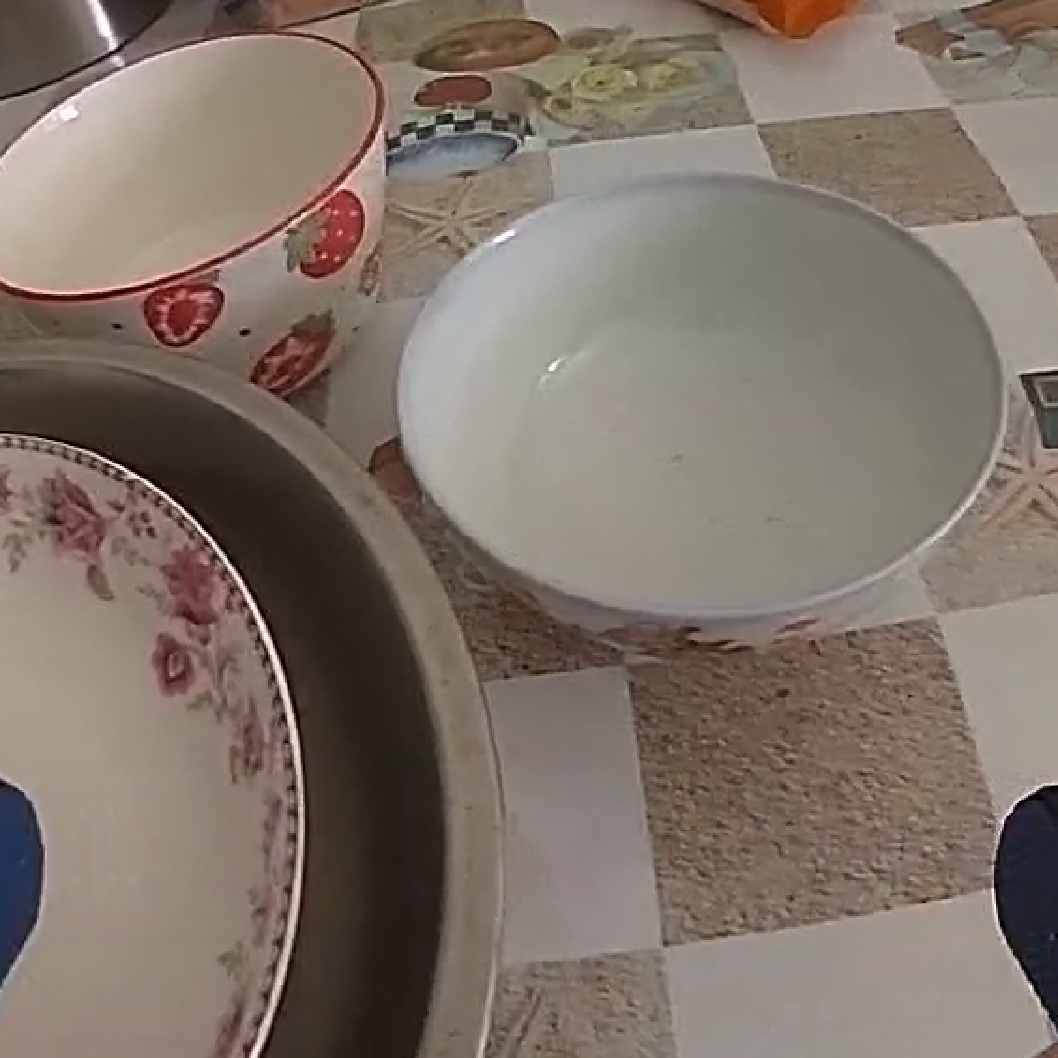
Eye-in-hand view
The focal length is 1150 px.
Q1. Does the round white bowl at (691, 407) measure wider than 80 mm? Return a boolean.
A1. true

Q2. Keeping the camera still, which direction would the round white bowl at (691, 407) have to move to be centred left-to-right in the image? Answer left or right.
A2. left

